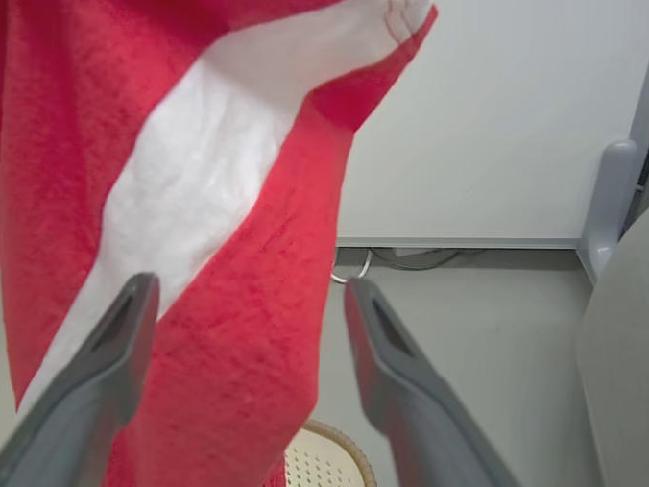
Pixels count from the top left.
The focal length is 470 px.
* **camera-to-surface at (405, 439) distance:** 7.4 centimeters
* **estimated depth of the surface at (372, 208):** 79.4 centimeters
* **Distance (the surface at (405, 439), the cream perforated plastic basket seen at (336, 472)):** 43.3 centimeters
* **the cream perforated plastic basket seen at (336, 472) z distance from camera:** 46.0 centimeters
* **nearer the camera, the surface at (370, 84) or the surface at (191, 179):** the surface at (191, 179)
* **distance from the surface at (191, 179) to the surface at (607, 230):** 77.8 centimeters
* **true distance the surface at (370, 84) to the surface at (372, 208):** 65.7 centimeters
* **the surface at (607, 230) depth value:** 75.3 centimeters
